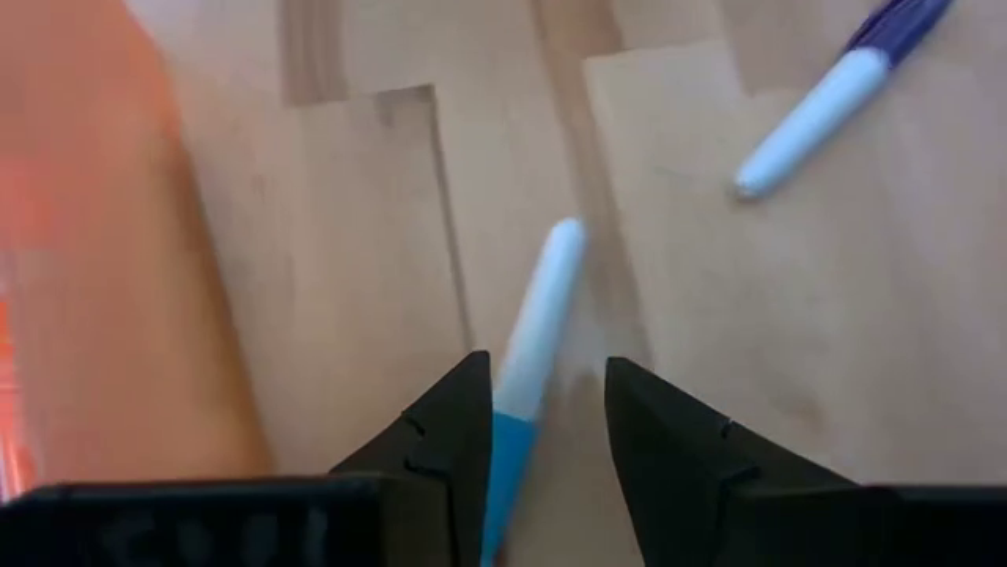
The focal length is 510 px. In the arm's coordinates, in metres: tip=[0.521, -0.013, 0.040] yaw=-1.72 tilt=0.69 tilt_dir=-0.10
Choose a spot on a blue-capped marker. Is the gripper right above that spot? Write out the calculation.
Blue-capped marker: pixel (534, 337)
Going straight down, the gripper lands at: (552, 386)
Error right in the image ~ -0.004 m
Error up in the image ~ 0.011 m
Image right, in the arm's axes = (cos(yaw), sin(yaw)) = (cos(-1.72), sin(-1.72)) = (-0.149, -0.989)
Image up, in the arm's axes = (-sin(yaw), cos(yaw)) = (0.989, -0.149)
Move = error right * image right + error up * image up = -0.004 * (-0.149, -0.989) + 0.011 * (0.989, -0.149) = (0.011, 0.002) m
Goal = tip + move = (0.521, -0.013) + (0.011, 0.002) = (0.532, -0.011) m
Length of the move = sqrt(0.011**2 + 0.002**2) = 0.011 m
Lined up (within 0.02 m)? 0.011 < 0.02, so yes
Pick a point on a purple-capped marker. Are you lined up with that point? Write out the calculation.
Purple-capped marker: pixel (826, 95)
Going straight down, the gripper lands at: (552, 386)
Error right in the image ~ 0.076 m
Error up in the image ~ 0.074 m
Image right, in the arm's axes = (cos(yaw), sin(yaw)) = (cos(-1.72), sin(-1.72)) = (-0.149, -0.989)
Image up, in the arm's axes = (-sin(yaw), cos(yaw)) = (0.989, -0.149)
Move = error right * image right + error up * image up = 0.076 * (-0.149, -0.989) + 0.074 * (0.989, -0.149) = (0.062, -0.086) m
Goal = tip + move = (0.521, -0.013) + (0.062, -0.086) = (0.583, -0.099) m
Length of the move = sqrt(0.062**2 + (-0.086)**2) = 0.106 m
Lined up (within 0.02 m)? 0.106 >= 0.02, so no
